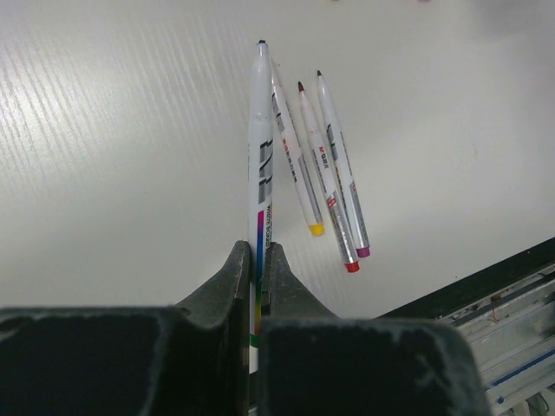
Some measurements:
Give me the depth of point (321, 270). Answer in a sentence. The camera sees point (321, 270) at a depth of 23.9 centimeters.
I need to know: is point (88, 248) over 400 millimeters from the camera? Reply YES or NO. NO
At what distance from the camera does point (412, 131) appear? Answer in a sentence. Seen from the camera, point (412, 131) lies at a depth of 25.2 centimeters.
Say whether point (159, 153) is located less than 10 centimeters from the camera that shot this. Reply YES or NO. NO
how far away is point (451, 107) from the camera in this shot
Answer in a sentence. The camera is separated from point (451, 107) by 26.0 centimeters.
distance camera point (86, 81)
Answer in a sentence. From the viewpoint of this photo, point (86, 81) is 19.7 centimeters away.
